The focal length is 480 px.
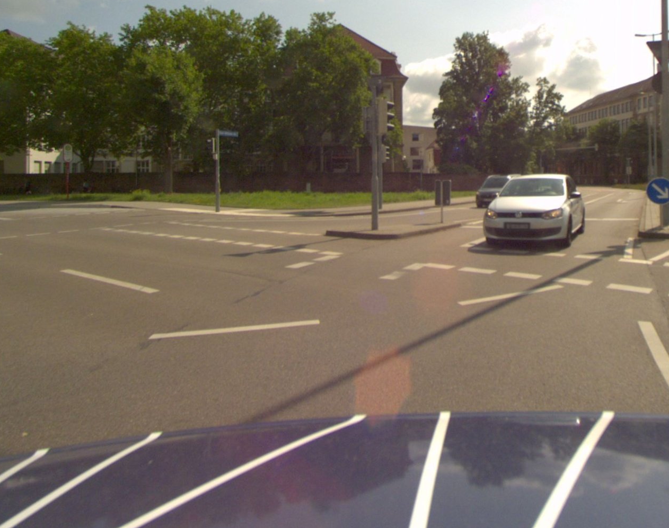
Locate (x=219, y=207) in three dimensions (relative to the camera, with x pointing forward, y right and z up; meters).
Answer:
(21.86, -4.56, 2.47)

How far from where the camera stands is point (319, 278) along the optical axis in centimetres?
780

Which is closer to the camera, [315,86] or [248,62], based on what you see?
[315,86]

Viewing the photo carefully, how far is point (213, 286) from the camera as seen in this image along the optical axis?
7.67 m

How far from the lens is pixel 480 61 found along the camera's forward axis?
5983 cm

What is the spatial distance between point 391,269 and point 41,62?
53538mm

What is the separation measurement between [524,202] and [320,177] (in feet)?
143

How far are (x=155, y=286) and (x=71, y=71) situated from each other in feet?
169

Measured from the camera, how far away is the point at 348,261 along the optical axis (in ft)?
29.7

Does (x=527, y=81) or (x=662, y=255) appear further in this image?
(x=527, y=81)

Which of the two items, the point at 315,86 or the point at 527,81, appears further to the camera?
the point at 527,81

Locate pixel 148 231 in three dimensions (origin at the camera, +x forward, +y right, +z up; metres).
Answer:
(15.77, -5.16, 1.09)

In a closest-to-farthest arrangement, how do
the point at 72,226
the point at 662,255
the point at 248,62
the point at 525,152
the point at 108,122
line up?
the point at 662,255
the point at 72,226
the point at 108,122
the point at 248,62
the point at 525,152

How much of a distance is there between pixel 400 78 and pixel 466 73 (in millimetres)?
9801

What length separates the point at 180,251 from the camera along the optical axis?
11.5 meters

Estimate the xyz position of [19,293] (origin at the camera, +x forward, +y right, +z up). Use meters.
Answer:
(8.28, -4.28, -0.30)

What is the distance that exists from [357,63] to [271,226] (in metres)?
34.7

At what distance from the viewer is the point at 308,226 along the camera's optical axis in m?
16.5

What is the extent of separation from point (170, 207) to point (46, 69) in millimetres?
36739

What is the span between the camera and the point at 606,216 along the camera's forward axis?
621 inches

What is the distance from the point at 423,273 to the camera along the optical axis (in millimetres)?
7651

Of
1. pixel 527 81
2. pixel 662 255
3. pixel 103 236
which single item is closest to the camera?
pixel 662 255

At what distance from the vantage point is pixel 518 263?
25.6 feet
